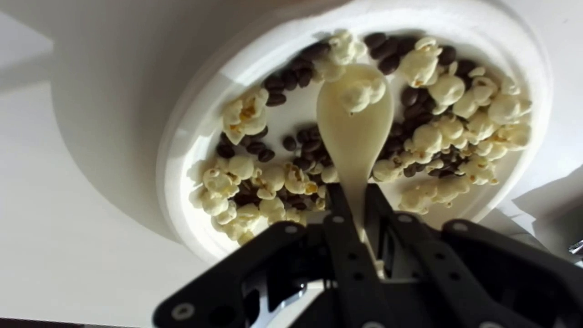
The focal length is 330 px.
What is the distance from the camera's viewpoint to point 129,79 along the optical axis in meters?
0.148

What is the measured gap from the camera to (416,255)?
3.88 inches

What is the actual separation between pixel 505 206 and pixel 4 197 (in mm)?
334

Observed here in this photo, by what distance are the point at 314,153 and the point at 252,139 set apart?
0.121ft

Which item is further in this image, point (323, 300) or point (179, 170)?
point (179, 170)

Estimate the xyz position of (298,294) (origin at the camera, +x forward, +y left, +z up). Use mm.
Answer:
(123, -2, -47)

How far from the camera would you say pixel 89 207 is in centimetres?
19.5

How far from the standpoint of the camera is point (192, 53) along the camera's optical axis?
0.475ft

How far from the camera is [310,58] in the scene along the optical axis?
151mm

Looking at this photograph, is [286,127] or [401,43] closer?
[401,43]

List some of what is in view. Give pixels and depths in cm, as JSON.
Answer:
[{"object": "white plate", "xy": [175, 155], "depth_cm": 16.1}, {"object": "white spoon", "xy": [357, 141], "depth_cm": 15.8}]

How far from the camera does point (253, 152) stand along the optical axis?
0.181m

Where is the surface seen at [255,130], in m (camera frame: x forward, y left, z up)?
(0.160, 0.018, 0.017)

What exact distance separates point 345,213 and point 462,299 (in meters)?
0.060

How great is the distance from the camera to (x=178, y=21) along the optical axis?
5.33 inches

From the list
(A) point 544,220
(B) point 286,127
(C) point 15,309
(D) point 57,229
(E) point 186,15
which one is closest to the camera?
(E) point 186,15

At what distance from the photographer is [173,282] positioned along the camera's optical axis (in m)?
0.261

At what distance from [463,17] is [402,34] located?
26 millimetres
